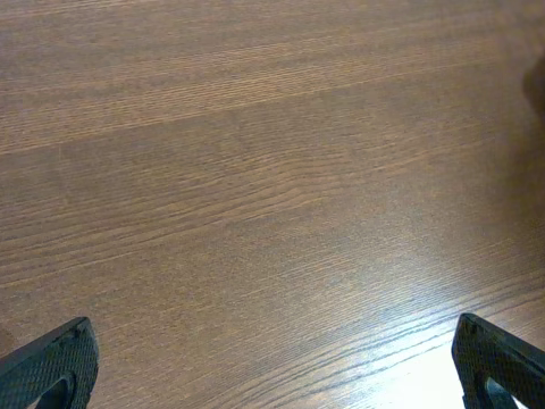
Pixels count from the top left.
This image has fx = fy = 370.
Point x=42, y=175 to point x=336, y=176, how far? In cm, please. Looks like 25.6 centimetres.
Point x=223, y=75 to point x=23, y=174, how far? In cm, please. Looks like 19.1 centimetres.
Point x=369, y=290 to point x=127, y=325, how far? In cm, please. Looks like 21.1 centimetres.
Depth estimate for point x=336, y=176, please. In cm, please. Around 36.0 centimetres.
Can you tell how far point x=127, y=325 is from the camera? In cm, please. Somewhere near 29.0 centimetres.
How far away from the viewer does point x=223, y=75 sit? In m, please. The depth is 0.355 metres.
